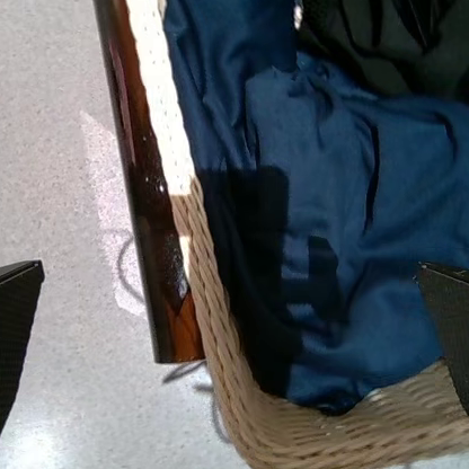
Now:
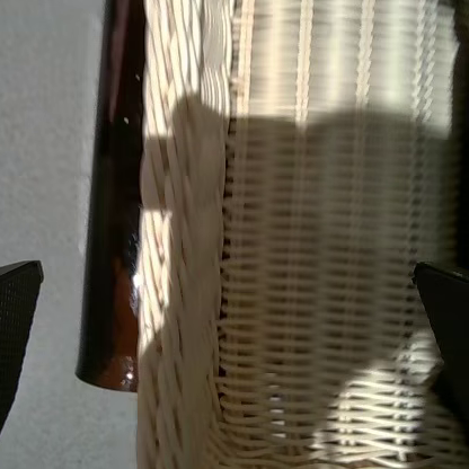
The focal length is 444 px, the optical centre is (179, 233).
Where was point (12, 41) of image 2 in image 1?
[24, 150]
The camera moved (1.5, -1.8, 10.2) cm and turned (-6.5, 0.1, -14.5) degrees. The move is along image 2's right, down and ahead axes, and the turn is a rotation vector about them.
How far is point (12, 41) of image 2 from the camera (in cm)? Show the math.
Match in image 1: (24, 150)
Lens distortion: small
Corrected for the turn = (24, 150) rotated by (6.5, -0.1, 14.5) degrees = (51, 59)
Shift in x = 51 - 12 = 39 px
Pixels from centre = 51 - 179 = -128 px
Depth = (focal length * move right - pixels from centre * move ahead) / shift = (444 * 1.5 - (-128) * 10.2) / 39 = (666 - (-1305.6)) / 39 = 1971.6 / 39 = 50.6 cm
